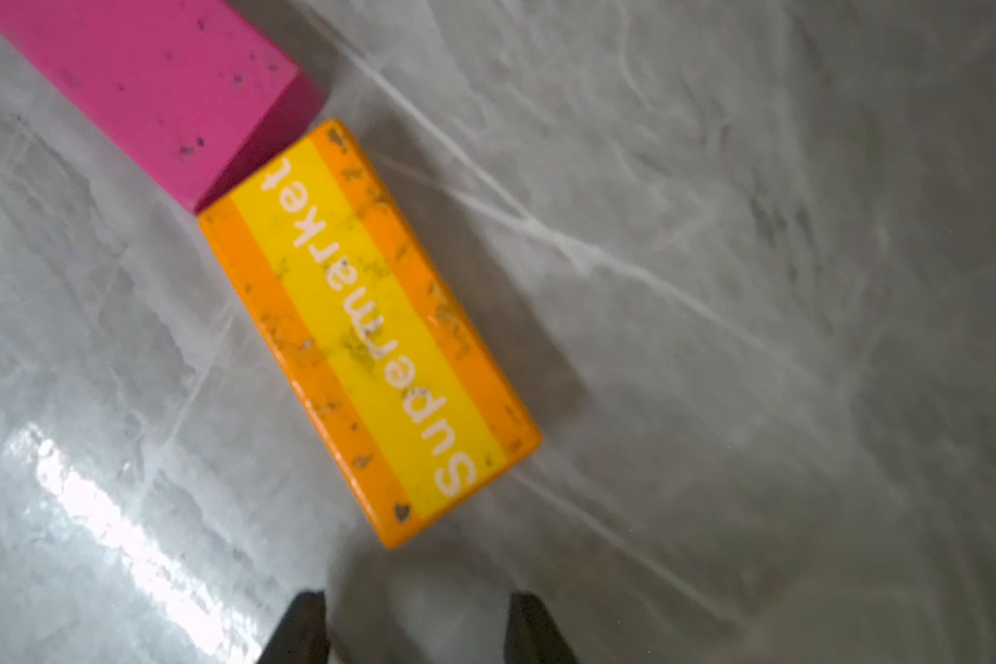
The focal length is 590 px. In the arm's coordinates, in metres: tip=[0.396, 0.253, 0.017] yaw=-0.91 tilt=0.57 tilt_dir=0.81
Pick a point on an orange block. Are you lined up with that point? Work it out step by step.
Orange block: at (368, 336)
Going straight down, the gripper lands at: (421, 614)
Error right in the image ≈ -0.008 m
Error up in the image ≈ 0.044 m
Image right, in the arm's axes = (cos(yaw), sin(yaw)) = (cos(-0.91), sin(-0.91)) = (0.614, -0.790)
Image up, in the arm's axes = (-sin(yaw), cos(yaw)) = (0.790, 0.614)
Move = error right * image right + error up * image up = -0.008 * (0.614, -0.790) + 0.044 * (0.790, 0.614) = (0.030, 0.033) m
New position = tip + move = (0.396, 0.253) + (0.030, 0.033) = (0.426, 0.286) m
Distance to move = sqrt(0.030^2 + 0.033^2) = 0.045 m
Lined up (within 0.02 m)? 0.045 >= 0.02, so no
